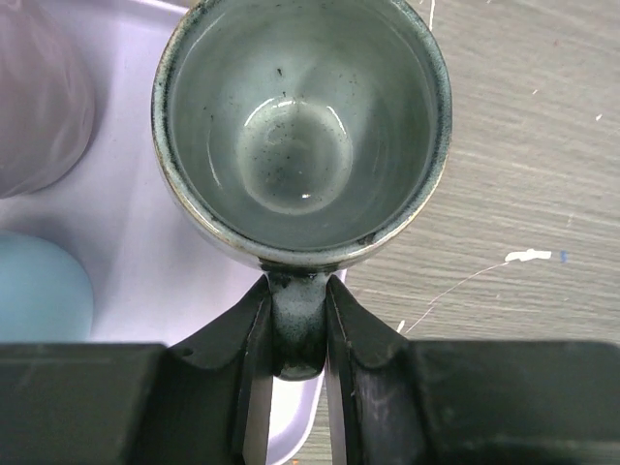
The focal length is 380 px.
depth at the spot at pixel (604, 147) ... 0.23 m
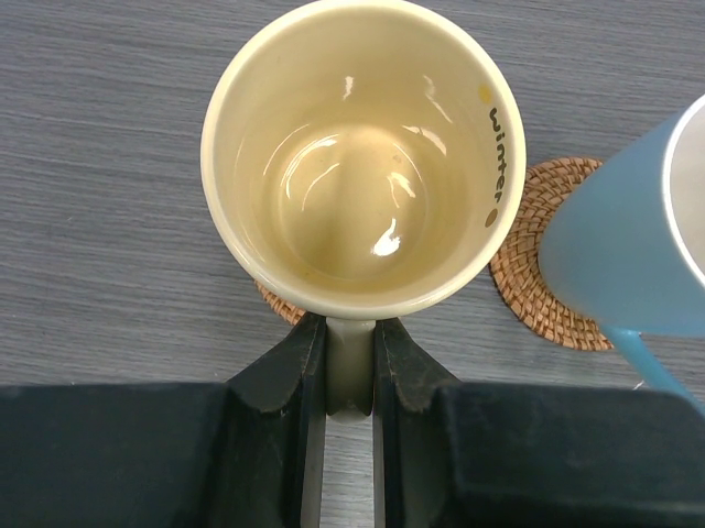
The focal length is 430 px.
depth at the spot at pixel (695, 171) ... 0.17 m
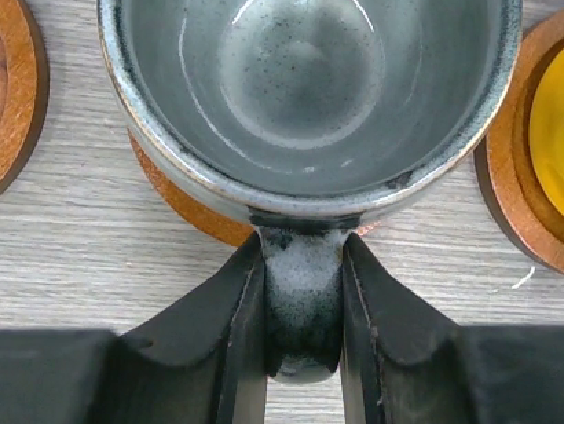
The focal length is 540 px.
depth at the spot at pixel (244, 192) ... 0.10 m
